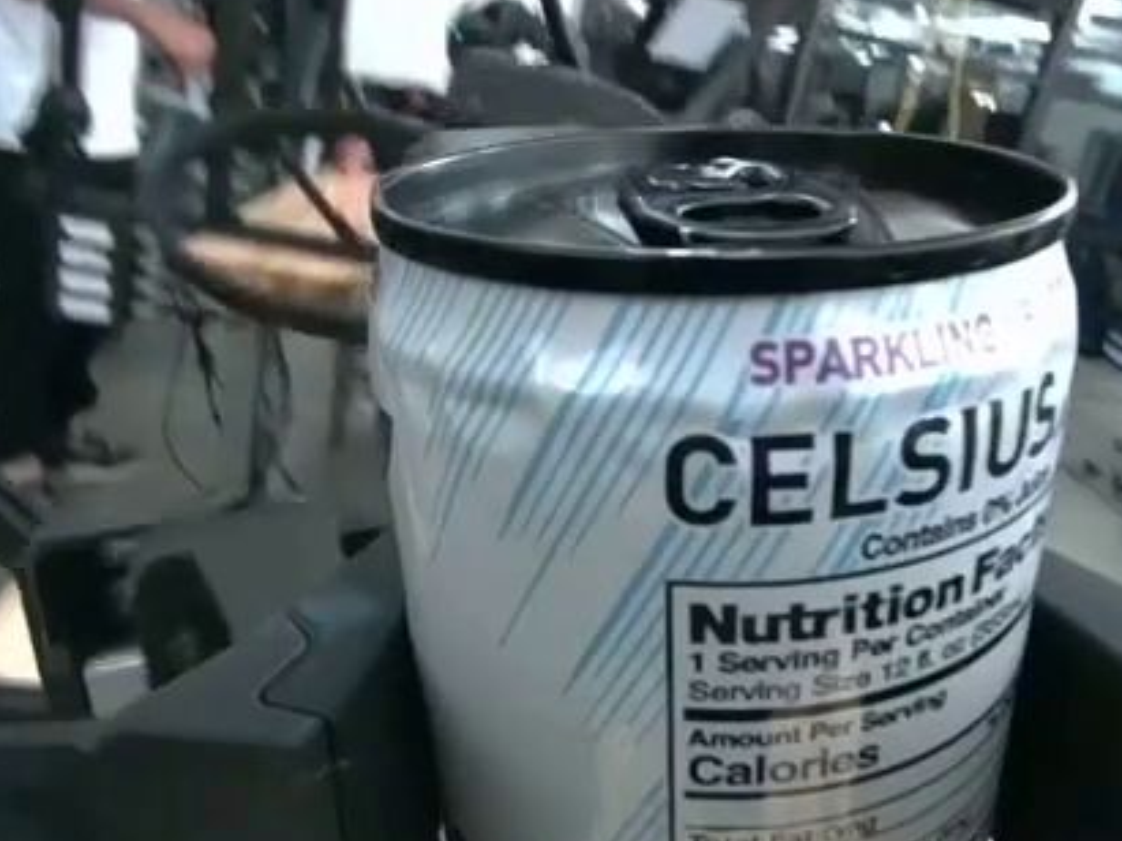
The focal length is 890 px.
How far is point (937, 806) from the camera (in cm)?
6.9
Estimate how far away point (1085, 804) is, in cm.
6.8
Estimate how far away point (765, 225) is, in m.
0.071
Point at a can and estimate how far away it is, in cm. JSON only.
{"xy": [724, 337], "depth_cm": 5.2}
